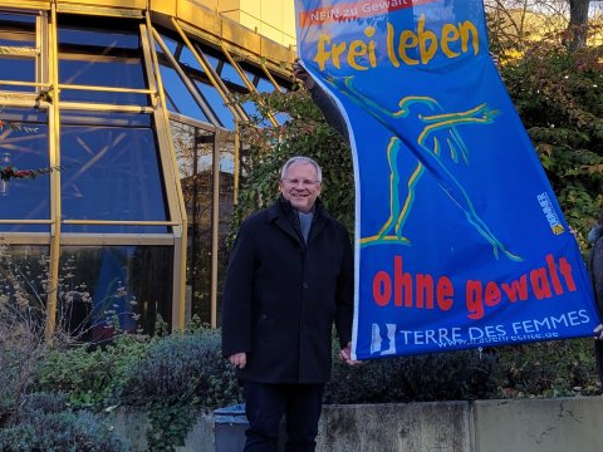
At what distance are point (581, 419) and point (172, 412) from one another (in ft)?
8.41

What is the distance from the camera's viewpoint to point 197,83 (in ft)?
46.7

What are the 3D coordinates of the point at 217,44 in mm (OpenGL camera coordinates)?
(-1452, 3177, -15153)

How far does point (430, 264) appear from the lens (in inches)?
176

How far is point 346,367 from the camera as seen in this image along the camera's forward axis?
17.6 feet

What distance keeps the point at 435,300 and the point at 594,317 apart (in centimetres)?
86

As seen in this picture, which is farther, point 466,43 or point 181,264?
point 181,264

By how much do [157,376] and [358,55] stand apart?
2.37 meters

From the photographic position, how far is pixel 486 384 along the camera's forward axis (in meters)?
5.36

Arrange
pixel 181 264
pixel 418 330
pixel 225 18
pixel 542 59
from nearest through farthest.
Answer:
pixel 418 330, pixel 542 59, pixel 181 264, pixel 225 18

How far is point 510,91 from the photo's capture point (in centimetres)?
659

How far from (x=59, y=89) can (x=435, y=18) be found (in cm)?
878

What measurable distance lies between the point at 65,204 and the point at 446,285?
8283 millimetres

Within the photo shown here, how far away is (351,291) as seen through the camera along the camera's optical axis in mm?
4547

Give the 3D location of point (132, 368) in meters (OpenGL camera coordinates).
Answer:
(-1.12, -0.95, -5.70)

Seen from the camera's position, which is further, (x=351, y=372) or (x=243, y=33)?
(x=243, y=33)

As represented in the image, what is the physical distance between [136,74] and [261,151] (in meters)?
6.57

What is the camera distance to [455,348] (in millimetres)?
4385

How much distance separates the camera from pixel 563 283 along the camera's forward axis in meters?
4.53

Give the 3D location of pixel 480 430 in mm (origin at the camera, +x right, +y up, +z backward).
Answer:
(1075, -1225, -4989)

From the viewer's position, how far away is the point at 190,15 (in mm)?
14351

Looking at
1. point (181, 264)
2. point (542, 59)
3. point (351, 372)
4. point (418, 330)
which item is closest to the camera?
point (418, 330)

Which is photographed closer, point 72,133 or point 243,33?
point 72,133
